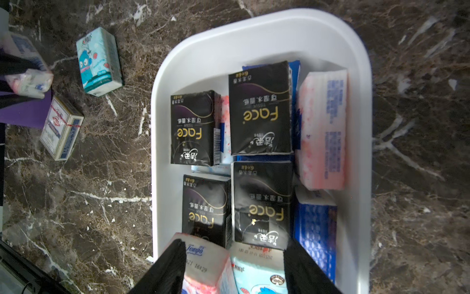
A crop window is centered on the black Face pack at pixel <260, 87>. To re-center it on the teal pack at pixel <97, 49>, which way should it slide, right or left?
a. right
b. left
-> b.
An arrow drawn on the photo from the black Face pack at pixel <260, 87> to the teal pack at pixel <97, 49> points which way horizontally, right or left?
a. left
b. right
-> a.
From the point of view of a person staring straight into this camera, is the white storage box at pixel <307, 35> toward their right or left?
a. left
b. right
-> a.
